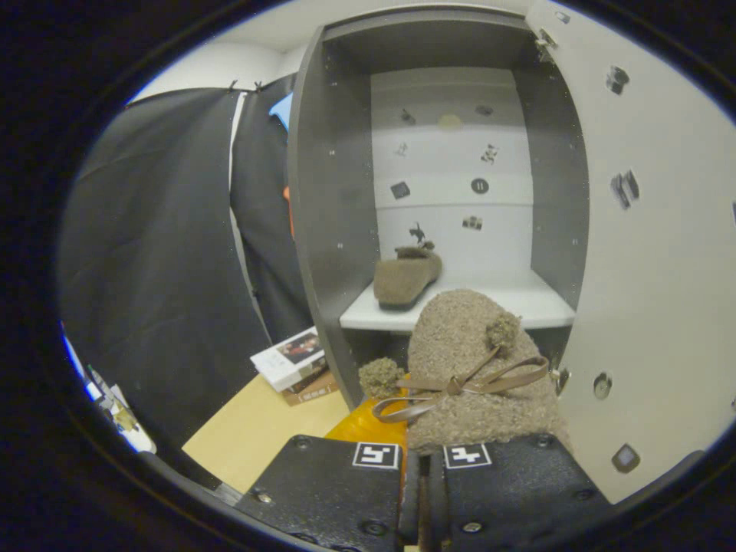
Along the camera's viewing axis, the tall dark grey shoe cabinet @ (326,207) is 36 cm out.
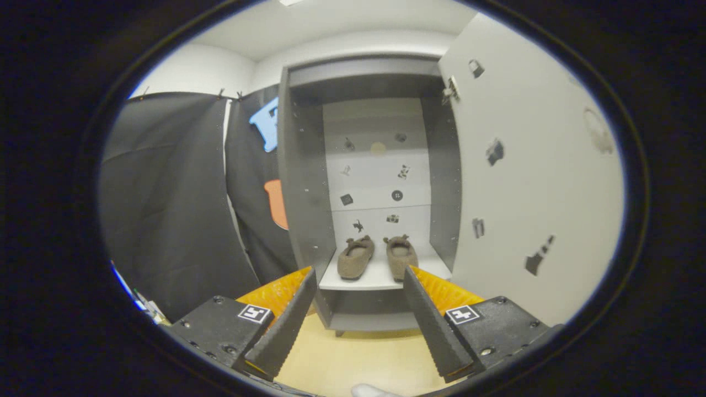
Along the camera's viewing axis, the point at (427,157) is 58 cm out.
